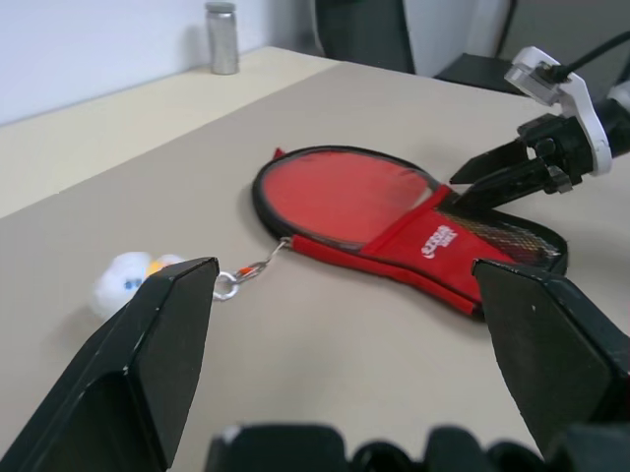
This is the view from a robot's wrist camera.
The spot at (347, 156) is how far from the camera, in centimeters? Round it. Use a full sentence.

The camera sees the spot at (347, 156) at a depth of 42 centimeters.

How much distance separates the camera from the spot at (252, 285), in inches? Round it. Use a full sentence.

From the viewpoint of this photo, the spot at (252, 285) is 11 inches away.

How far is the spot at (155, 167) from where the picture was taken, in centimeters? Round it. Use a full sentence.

The spot at (155, 167) sits 40 centimeters from the camera.

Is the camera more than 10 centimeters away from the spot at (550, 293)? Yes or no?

no

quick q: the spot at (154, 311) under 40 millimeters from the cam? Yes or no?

no

